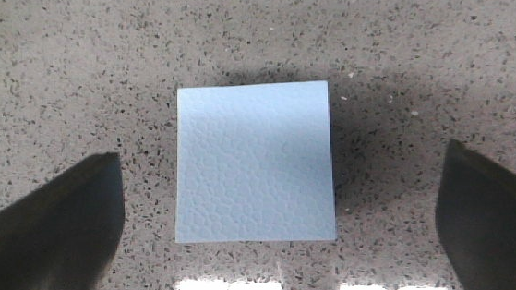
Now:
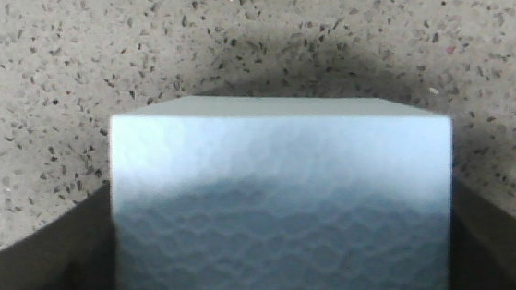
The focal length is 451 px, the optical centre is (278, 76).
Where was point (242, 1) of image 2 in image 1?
[232, 50]
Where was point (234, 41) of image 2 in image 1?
[227, 73]
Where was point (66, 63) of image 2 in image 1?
[130, 88]
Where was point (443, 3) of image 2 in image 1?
[346, 48]
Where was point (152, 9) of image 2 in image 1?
[181, 56]
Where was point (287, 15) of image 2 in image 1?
[258, 57]
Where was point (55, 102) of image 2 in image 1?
[122, 111]
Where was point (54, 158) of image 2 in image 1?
[120, 144]
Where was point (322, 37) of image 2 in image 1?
[278, 69]
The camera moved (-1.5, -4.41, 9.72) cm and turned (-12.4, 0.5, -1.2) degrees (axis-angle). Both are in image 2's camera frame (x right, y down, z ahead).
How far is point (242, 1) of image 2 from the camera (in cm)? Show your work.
In image 1: (232, 50)
Lens distortion: small
Without the rotation = (232, 50) rotated by (12.4, -0.5, 1.2) degrees = (228, -52)
Parallax in y = -52 − 1 = -53 px
Pixels from centre = -52 − 76 = -128 px
Depth = (focal length × move down − pixels from centre × move ahead) ÷ parallax = (451 × (-4.41) − (-128) × 9.72) ÷ (-53) = (-1988.91 − (-1244.16)) ÷ (-53) = -744.75 ÷ (-53) = 14.1 cm
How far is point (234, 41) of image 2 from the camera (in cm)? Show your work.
In image 1: (227, 73)
Lens distortion: small
Without the rotation = (227, 73) rotated by (12.4, -0.5, 1.2) degrees = (223, -28)
Parallax in y = -28 − 41 = -69 px
Pixels from centre = -28 − 76 = -104 px
Depth = (focal length × move down − pixels from centre × move ahead) ÷ parallax = (451 × (-4.41) − (-104) × 9.72) ÷ (-69) = (-1988.91 − (-1010.88)) ÷ (-69) = -978.03 ÷ (-69) = 14.2 cm
